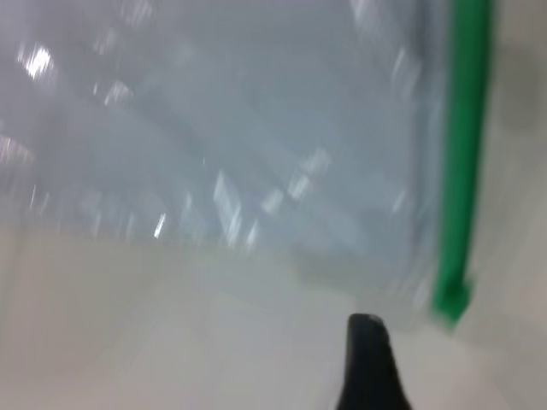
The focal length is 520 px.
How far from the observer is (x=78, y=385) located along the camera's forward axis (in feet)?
0.782

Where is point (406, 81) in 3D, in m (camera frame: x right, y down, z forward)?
(0.048, -0.044, 0.181)

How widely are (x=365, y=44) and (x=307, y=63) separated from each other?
21 mm

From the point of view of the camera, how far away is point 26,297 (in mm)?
231

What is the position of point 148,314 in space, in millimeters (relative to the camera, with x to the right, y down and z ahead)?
(-51, 45, 223)

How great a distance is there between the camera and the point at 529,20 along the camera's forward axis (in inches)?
6.70

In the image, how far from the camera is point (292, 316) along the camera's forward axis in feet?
0.694

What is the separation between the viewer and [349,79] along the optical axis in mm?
184

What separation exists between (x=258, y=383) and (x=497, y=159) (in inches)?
5.14

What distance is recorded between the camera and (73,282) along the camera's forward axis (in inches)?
8.87

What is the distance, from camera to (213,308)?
217 mm

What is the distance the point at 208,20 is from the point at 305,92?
4.3cm

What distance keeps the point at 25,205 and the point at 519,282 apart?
0.649ft

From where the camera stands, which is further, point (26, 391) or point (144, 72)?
point (26, 391)

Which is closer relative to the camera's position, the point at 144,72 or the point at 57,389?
the point at 144,72

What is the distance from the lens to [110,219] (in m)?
0.216

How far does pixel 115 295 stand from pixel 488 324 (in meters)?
0.151

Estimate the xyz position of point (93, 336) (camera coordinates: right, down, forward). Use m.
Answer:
(-0.077, 0.056, 0.230)

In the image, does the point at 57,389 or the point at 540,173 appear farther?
the point at 57,389

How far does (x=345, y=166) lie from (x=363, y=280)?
4.5cm

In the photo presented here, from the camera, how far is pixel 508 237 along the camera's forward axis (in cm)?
18.9
